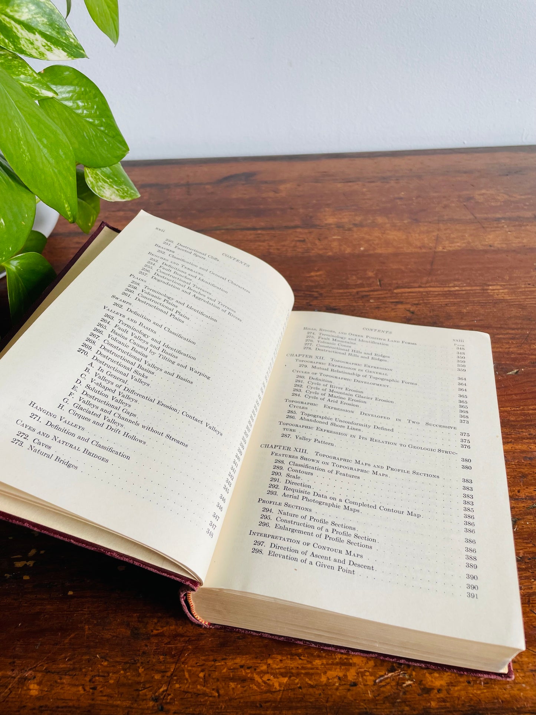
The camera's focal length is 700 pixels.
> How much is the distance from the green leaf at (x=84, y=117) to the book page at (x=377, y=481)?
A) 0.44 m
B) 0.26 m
B
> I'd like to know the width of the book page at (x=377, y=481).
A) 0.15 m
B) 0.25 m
A
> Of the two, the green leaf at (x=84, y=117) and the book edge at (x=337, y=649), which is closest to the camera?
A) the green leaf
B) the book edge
B
